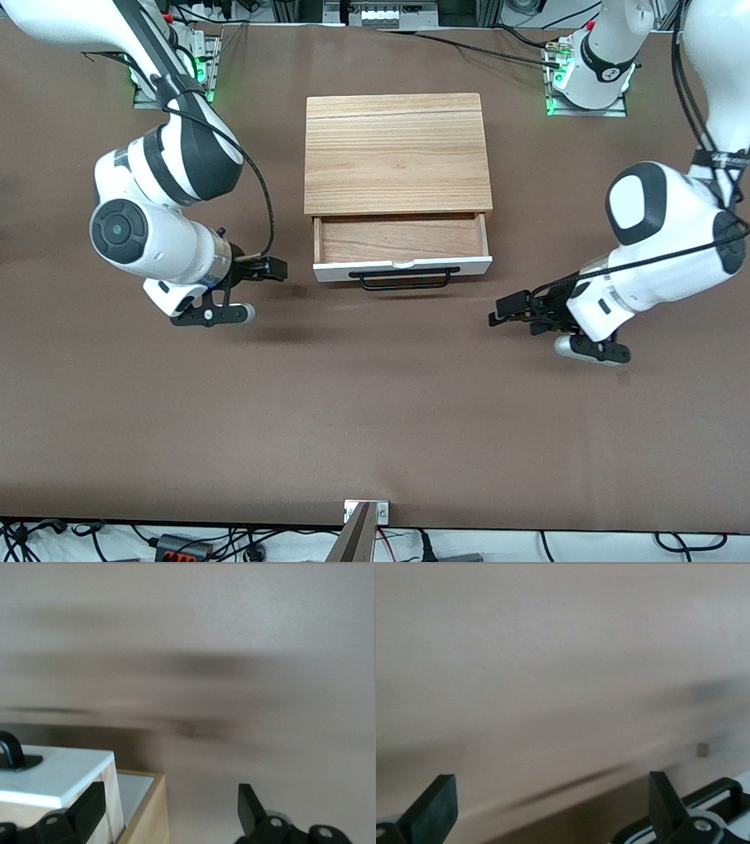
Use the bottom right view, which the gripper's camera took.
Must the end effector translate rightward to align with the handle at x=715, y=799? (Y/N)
Y.
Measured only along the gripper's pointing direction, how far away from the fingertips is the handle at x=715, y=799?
Around 178 millimetres forward.
